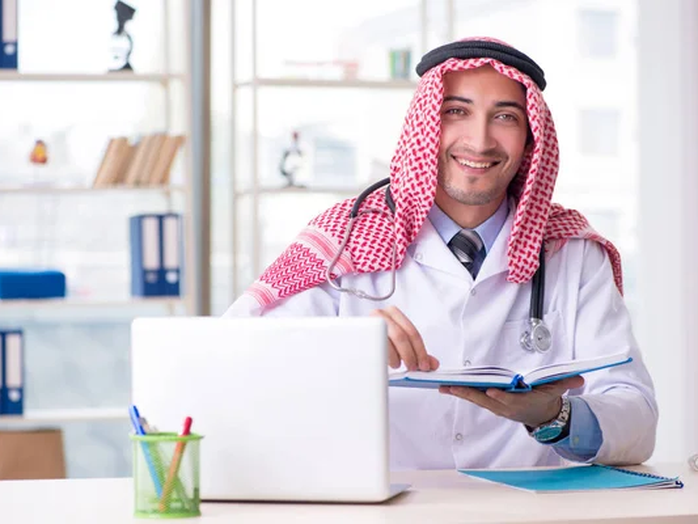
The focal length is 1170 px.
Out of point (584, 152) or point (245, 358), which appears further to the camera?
point (584, 152)

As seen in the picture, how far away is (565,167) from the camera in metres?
6.75

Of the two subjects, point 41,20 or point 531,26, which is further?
point 531,26

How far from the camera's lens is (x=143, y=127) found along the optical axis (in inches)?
195

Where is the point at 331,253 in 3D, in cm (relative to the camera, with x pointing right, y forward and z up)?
(-4, 250, 2)

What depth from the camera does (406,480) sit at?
194cm

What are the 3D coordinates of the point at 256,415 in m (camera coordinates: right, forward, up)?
(-0.14, 1.70, -0.22)

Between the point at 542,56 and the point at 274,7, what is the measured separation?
201cm

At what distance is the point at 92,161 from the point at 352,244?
268cm

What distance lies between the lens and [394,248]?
8.13 feet

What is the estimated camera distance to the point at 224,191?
16.3 feet

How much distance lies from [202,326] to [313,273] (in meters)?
0.79

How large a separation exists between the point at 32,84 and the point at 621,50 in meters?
3.46

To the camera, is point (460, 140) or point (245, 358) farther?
point (460, 140)

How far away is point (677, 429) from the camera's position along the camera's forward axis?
4581 mm

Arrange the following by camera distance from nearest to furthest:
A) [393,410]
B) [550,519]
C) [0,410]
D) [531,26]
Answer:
1. [550,519]
2. [393,410]
3. [0,410]
4. [531,26]

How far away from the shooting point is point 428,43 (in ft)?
15.6

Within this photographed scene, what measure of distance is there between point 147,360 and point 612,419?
89 centimetres

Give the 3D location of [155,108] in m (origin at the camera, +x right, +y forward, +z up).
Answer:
(-0.81, 4.89, 0.65)

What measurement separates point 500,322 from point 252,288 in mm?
541

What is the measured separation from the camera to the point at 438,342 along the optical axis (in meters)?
2.49

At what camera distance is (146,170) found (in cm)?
440

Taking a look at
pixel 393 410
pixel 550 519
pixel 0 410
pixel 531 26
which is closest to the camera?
pixel 550 519
